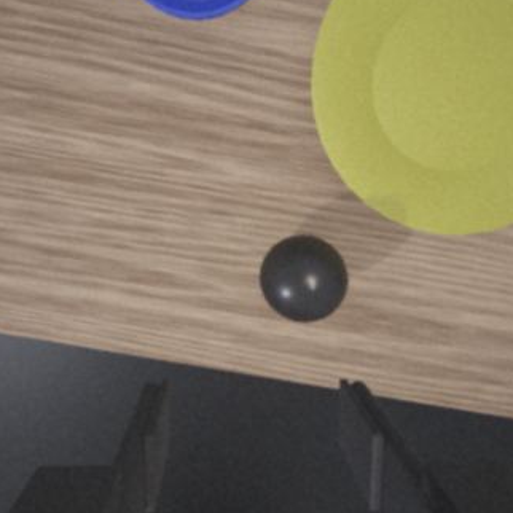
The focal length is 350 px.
Input: What's the left-right and up-down distance between where the gripper is pointing and the plate located at (470, 69)? In mm, please. Tell me briefly.
Output: Move 188 millimetres right and 161 millimetres up to align with the plate located at (470, 69).
Input: What side-to-side motion aligns the claw with the ball? In mm, please. Tell me briefly.
Output: From here, 45 millimetres right.
Input: Need depth of the ball from the camera. In mm, please. Tell me briefly.
Output: The camera is 238 millimetres from the ball.
Input: How far must I push the gripper forward so the fingertips line up with the plate located at (470, 69)? In mm, please. Tell me briefly.
Output: Estimated 184 millimetres.
